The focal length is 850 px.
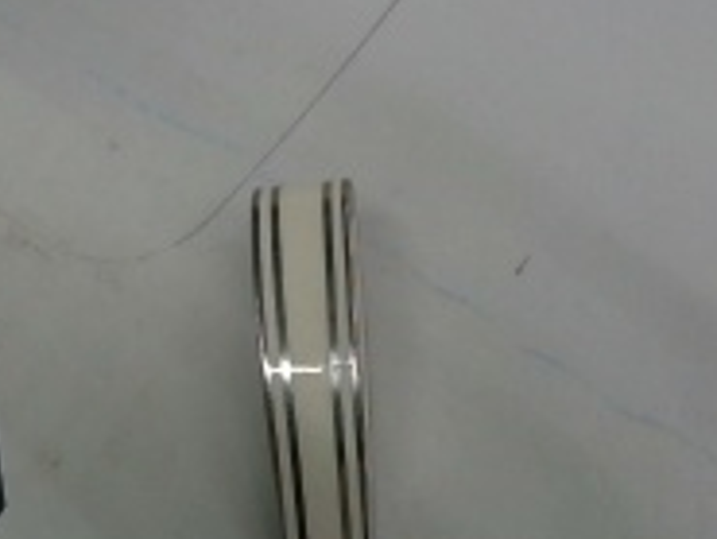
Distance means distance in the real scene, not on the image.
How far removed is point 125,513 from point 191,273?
0.05 meters

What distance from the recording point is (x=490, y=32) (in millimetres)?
179

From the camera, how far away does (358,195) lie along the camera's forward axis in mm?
168

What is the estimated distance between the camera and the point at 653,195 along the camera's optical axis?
163 millimetres

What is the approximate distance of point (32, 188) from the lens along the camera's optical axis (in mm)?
174

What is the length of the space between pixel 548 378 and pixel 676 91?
0.210ft

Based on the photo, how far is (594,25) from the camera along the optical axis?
0.585ft

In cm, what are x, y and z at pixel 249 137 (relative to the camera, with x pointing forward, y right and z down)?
(17.5, -2.3, -2.7)

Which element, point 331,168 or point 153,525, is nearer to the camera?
point 153,525

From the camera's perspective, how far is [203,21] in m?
0.19

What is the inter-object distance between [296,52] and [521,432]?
0.09 meters

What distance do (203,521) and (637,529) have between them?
74 mm

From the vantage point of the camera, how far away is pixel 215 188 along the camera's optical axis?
0.17 meters

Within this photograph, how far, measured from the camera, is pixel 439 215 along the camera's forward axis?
0.542ft

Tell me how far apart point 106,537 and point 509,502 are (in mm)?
72

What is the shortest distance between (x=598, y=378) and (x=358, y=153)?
0.208 feet

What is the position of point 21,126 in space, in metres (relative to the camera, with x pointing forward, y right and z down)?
(0.180, -0.073, -0.031)

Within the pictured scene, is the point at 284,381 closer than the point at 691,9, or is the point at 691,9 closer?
the point at 284,381

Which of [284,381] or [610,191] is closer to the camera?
[284,381]

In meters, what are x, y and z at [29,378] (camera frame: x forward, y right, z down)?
(0.159, -0.064, 0.021)

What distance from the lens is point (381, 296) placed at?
0.16 m
